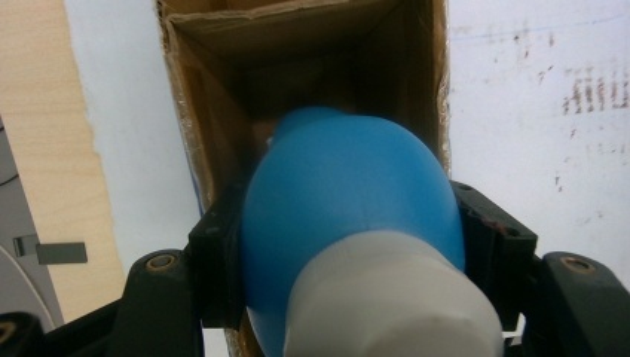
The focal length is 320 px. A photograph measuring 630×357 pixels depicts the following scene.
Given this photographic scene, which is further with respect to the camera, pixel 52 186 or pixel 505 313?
pixel 52 186

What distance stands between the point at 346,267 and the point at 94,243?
1.127 ft

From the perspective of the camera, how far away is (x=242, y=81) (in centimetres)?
25.7

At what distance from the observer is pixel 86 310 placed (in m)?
0.330

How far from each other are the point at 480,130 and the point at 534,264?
0.247m

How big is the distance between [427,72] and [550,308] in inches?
3.77

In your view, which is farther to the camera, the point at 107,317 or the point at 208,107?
the point at 208,107

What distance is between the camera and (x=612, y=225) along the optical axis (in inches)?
12.49

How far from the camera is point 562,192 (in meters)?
0.307

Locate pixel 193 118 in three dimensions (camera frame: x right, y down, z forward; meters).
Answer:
(-0.046, -0.023, 0.121)

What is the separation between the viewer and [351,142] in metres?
0.080

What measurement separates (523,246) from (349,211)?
41 mm

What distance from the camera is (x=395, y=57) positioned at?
0.163m

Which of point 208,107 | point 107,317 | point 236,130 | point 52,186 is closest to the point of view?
point 107,317

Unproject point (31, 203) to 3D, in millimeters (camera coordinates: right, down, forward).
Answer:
(-271, 23, 306)

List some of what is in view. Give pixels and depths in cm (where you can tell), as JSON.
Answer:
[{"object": "cardboard box", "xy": [223, 118]}, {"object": "white cap", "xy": [394, 296], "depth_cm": 4.9}, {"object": "blue bottle", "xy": [349, 201], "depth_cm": 7.1}]

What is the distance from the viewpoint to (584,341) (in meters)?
0.050

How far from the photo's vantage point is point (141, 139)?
0.945 ft
